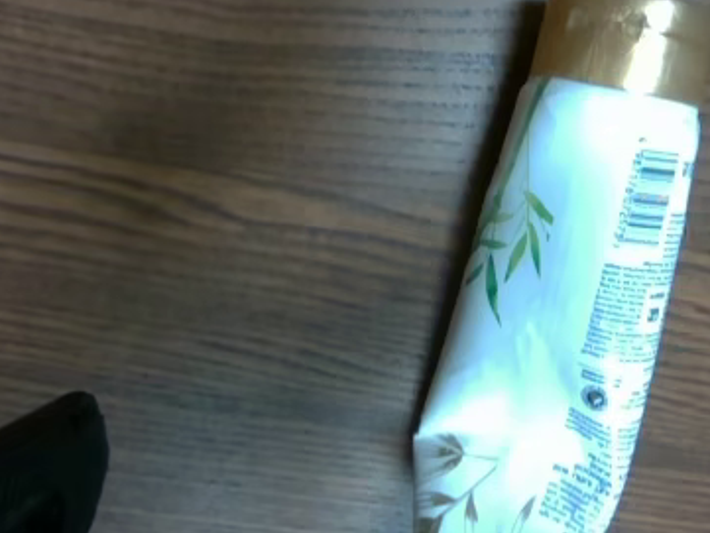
Relative to the jaws, the side-to-side position of the tube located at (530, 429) is 1.2 inches right.
Depth-wise, along the approach, the tube lies in front of the fingers by 2.8 inches.
